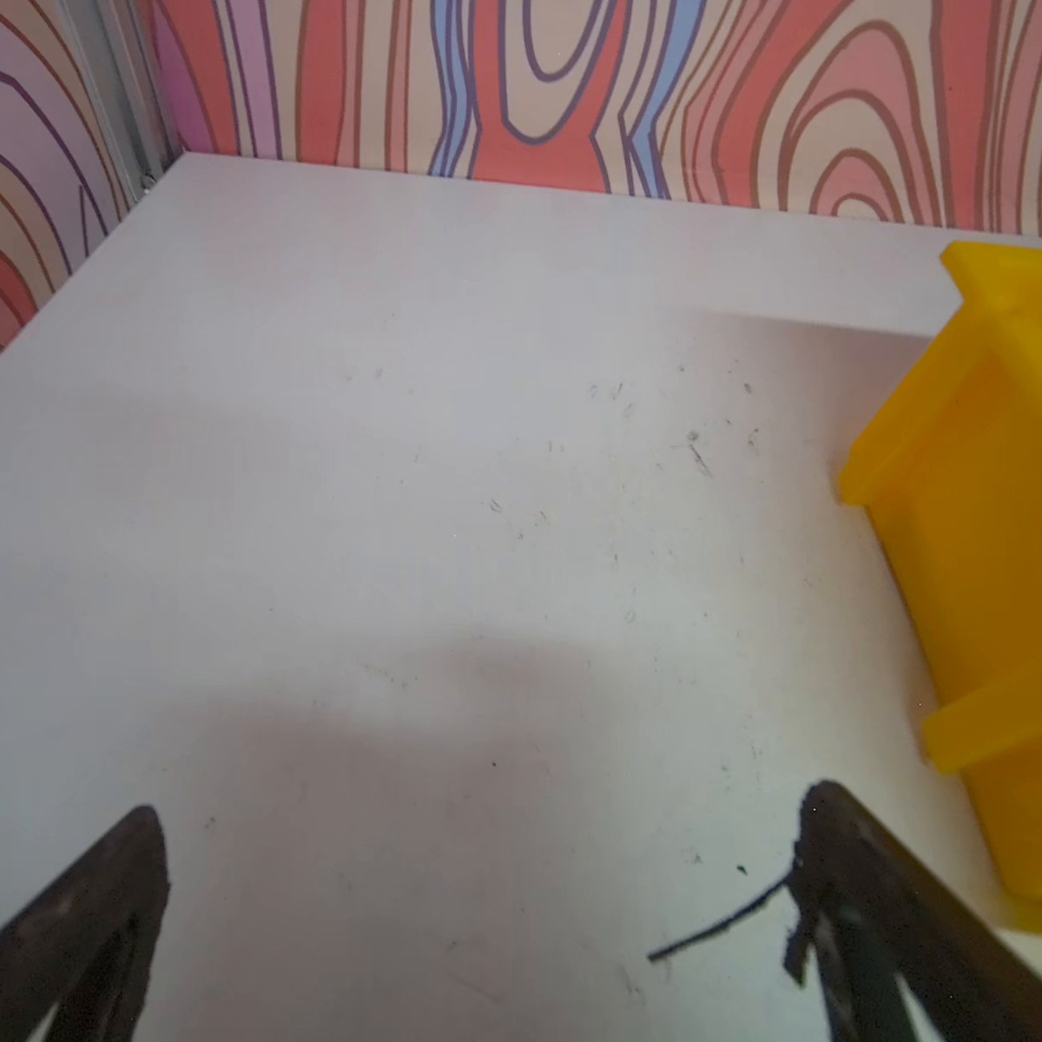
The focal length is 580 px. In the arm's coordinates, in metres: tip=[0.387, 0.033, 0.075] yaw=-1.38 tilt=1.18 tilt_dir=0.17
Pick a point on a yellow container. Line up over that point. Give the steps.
Yellow container: pixel (1004, 540)
Spot straight below the gripper: (420, 919)
Error right in the image: about 0.154 m
Error up in the image: about 0.070 m
Image right, in the arm's axes = (cos(yaw), sin(yaw)) = (cos(-1.38), sin(-1.38)) = (0.190, -0.982)
Image up, in the arm's axes = (-sin(yaw), cos(yaw)) = (0.982, 0.190)
Move = error right * image right + error up * image up = 0.154 * (0.190, -0.982) + 0.070 * (0.982, 0.190) = (0.098, -0.138) m
Target = tip + move = (0.387, 0.033) + (0.098, -0.138) = (0.485, -0.105) m
Length of the move = sqrt(0.098^2 + (-0.138)^2) = 0.169 m
Lined up before moving (within 0.02 m)? 0.169 >= 0.02, so no
